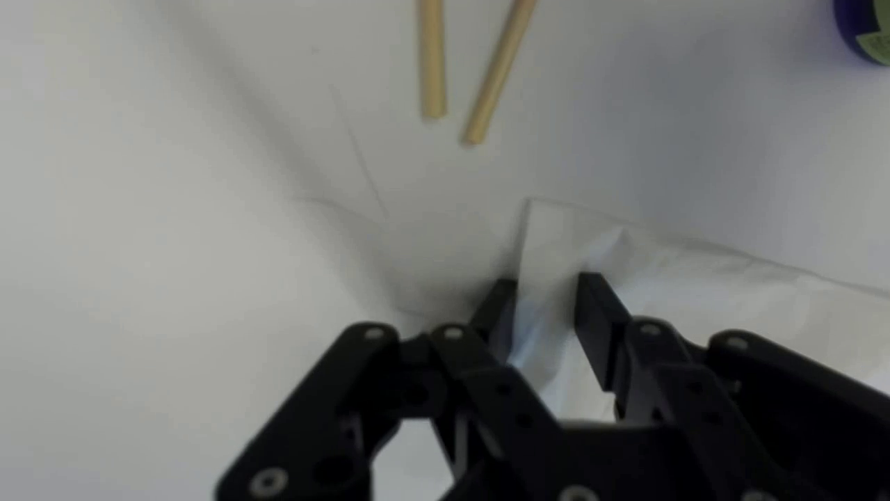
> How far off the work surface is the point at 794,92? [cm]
0.0
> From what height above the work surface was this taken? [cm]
16.1
